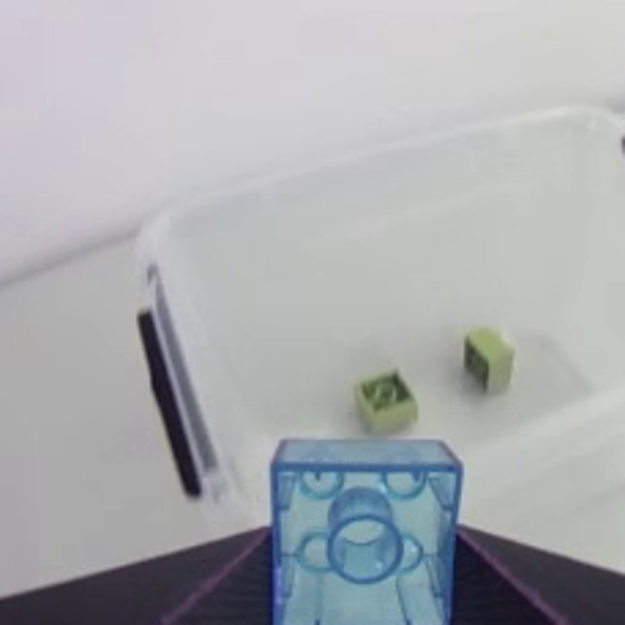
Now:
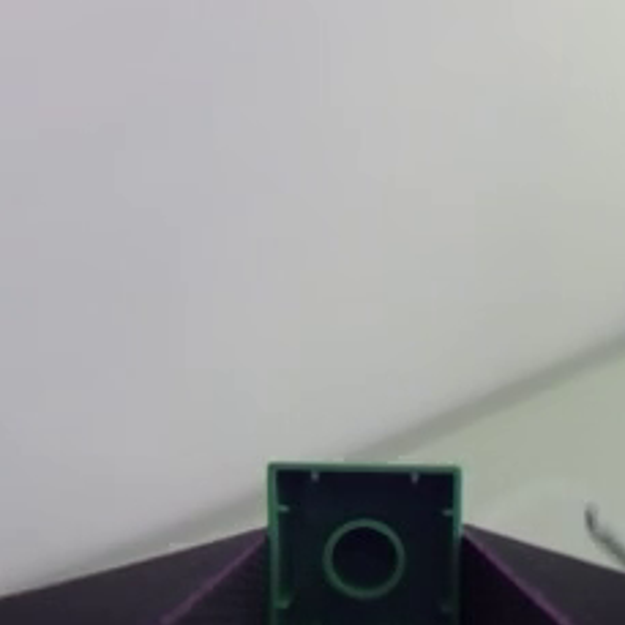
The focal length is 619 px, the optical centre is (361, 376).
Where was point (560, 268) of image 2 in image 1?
out of view
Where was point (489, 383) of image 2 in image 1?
[521, 105]
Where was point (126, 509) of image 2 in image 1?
[131, 192]
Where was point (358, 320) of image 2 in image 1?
[385, 6]
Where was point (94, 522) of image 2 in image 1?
[96, 207]
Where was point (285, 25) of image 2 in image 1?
out of view
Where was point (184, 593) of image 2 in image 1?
on the gripper
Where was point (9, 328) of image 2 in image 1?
out of view
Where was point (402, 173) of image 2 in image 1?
out of view
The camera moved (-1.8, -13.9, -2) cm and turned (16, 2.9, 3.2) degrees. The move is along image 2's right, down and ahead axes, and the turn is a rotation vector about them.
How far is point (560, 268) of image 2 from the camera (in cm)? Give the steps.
Same point in image 1: out of view, so can't triangulate
Estimated depth: about 70.8 cm
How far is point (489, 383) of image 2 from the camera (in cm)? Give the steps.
Same point in image 1: (521, 105)
Lens distortion: too large to triangulate
Estimated depth: about 74.8 cm
